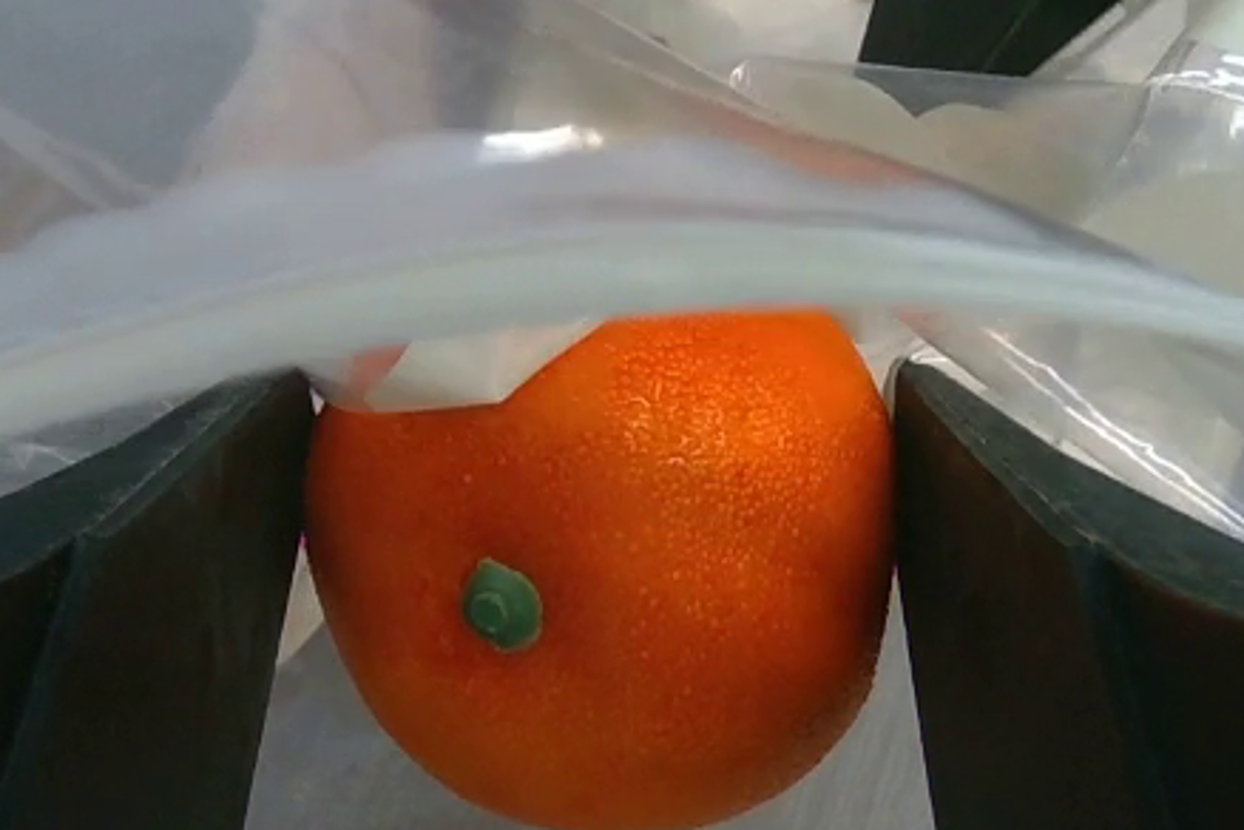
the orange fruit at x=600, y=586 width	6.5 centimetres
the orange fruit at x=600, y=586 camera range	11.4 centimetres
